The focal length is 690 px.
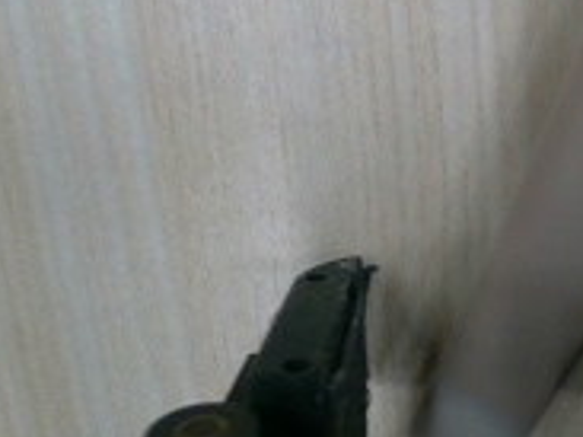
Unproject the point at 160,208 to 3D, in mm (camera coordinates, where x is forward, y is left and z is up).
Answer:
(130, 22, 1)

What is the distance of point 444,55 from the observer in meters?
0.114

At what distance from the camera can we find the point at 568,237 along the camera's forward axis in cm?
9.7

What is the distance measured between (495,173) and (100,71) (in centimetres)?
7.0

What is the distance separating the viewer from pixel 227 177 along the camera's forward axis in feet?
0.414

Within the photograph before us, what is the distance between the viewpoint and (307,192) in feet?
0.404

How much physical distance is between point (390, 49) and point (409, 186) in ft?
0.075

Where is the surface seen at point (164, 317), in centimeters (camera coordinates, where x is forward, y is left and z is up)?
(13.4, 2.3, -1.8)

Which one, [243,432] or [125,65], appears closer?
[243,432]

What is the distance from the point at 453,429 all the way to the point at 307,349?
0.152 ft

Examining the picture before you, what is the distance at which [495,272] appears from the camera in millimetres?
105

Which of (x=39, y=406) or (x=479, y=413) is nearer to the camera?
(x=479, y=413)

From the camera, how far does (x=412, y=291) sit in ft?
0.398

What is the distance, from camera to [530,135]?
0.368ft

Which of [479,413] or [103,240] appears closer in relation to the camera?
[479,413]

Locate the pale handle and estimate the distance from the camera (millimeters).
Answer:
[581,228], 96 millimeters

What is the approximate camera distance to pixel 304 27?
0.390 ft

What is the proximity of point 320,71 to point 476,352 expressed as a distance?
0.053 meters
